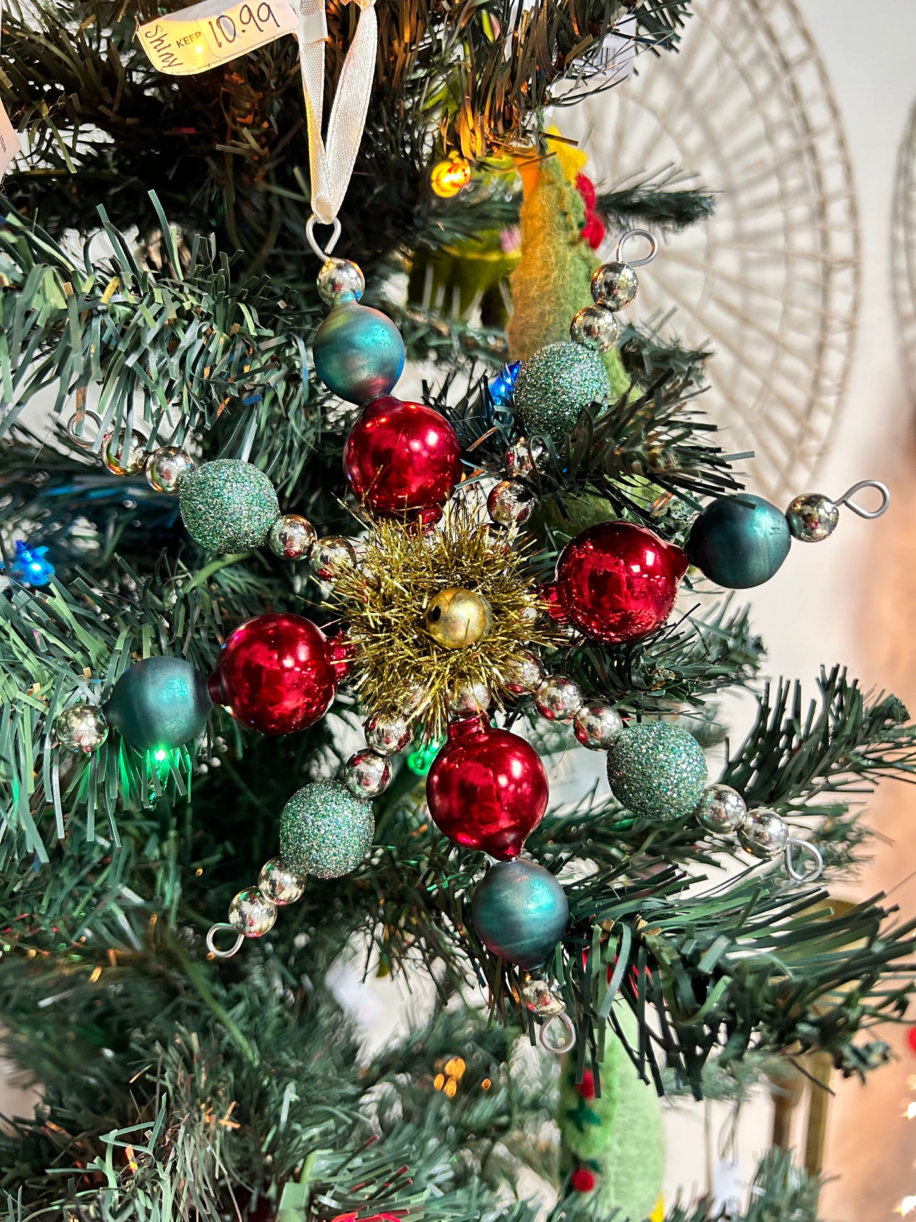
The teal glass bead seen at (519,912) to the green glitter bead seen at (657,770), how far (millimetres)?
approx. 33 millimeters
Camera distance of the shiny red ball bead seen at (486,788) (millimetres)?
approx. 202 millimeters
Work out how far the shiny red ball bead seen at (486,788) is from point (542,437). Give it in millimetres.
approx. 60 millimeters
Of the two, point (24,474) and the teal glass bead seen at (519,912), which one is farther back?
point (24,474)
What is the direct line distance between point (388,554) and point (24,474) (millimetres)?
approx. 81 millimeters
Next: point (408,853) or the green glitter bead seen at (657,770), which is closer to the camera?
the green glitter bead seen at (657,770)
What's the depth to point (388,554) (millimetres)?
approx. 217 millimeters
Looking at this photo, what's the depth of point (542,437) (millimetres)?
approx. 211 millimeters
